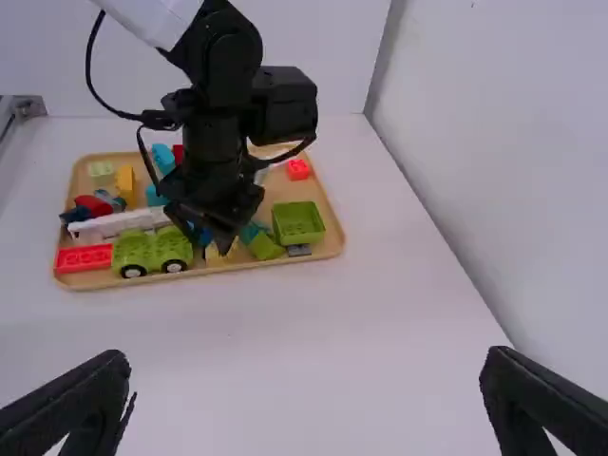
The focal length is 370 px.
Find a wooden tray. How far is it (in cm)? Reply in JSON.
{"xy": [281, 190], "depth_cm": 61.4}
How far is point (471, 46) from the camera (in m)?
0.538
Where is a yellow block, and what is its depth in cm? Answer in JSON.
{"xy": [125, 176], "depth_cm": 54.0}
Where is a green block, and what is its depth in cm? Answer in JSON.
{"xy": [296, 220], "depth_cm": 52.0}
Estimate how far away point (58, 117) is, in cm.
67.5
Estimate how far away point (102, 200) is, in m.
0.514
